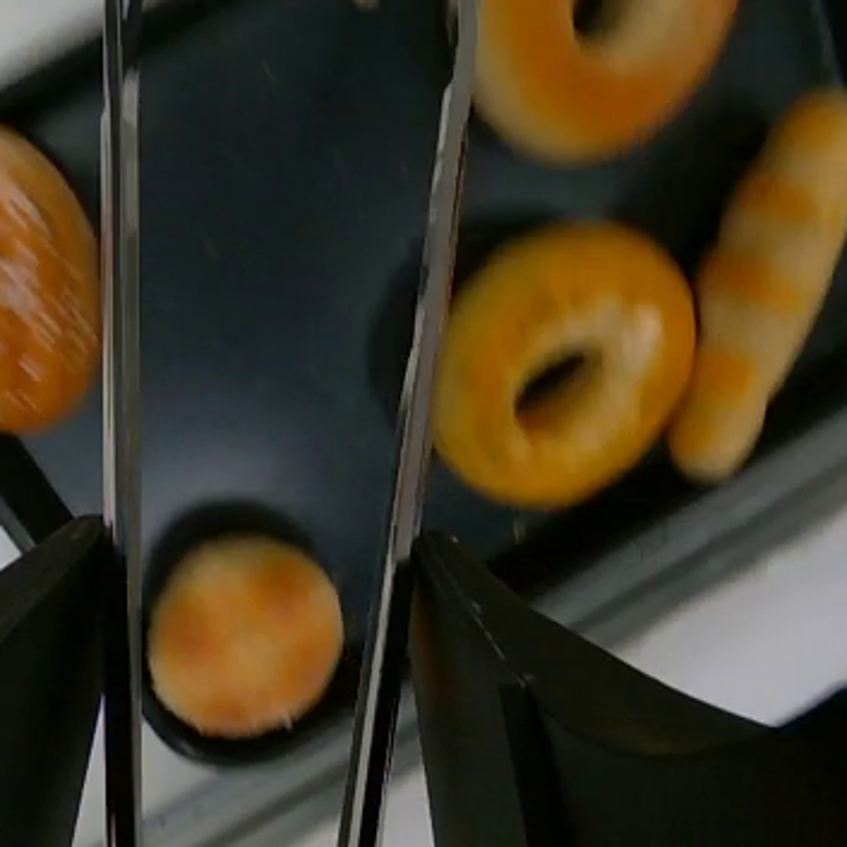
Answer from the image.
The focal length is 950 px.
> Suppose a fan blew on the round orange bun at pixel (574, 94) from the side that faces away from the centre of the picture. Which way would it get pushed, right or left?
Left.
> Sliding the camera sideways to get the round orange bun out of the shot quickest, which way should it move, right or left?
Left.
